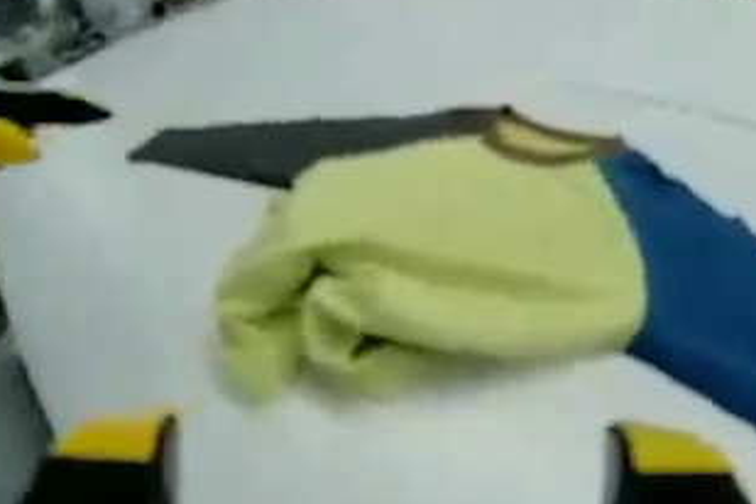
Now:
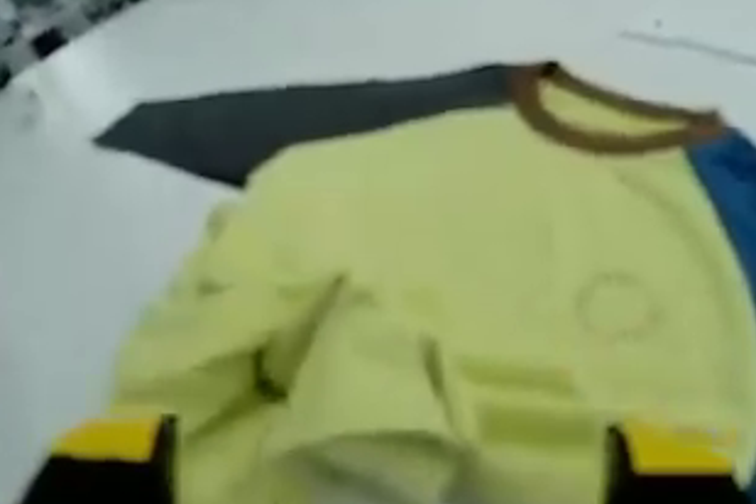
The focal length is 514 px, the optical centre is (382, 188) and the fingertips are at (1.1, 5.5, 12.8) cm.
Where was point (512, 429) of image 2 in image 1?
[483, 321]
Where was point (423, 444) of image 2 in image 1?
[415, 337]
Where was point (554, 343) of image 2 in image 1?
[507, 274]
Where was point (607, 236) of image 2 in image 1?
[542, 212]
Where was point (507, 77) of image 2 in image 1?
[475, 117]
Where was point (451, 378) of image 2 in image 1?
[433, 301]
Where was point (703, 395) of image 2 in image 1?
[602, 296]
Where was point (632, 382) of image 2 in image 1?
[557, 293]
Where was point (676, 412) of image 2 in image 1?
[585, 306]
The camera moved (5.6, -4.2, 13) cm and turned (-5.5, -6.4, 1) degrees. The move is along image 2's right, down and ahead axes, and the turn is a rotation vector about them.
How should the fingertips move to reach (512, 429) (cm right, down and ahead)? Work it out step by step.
Same point in image 1: (483, 321)
Lens distortion: too large to triangulate
Depth ≈ 15.4 cm
Right of the camera ≈ 4.3 cm
Down from the camera ≈ 8.0 cm
From the fingertips = (right, down, depth) - fingertips = (4.3, 8.0, 15.4) - (1.1, 5.5, 12.8) = (3.2, 2.5, 2.6) cm
Would closing now pinch that exact spot? no
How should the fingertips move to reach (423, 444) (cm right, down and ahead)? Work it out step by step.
Same point in image 1: (415, 337)
Lens distortion: too large to triangulate
Depth ≈ 13.6 cm
Right of the camera ≈ 1.2 cm
Down from the camera ≈ 7.4 cm
From the fingertips = (right, down, depth) - fingertips = (1.2, 7.4, 13.6) - (1.1, 5.5, 12.8) = (0.1, 1.9, 0.8) cm
Would closing now pinch that exact spot? no
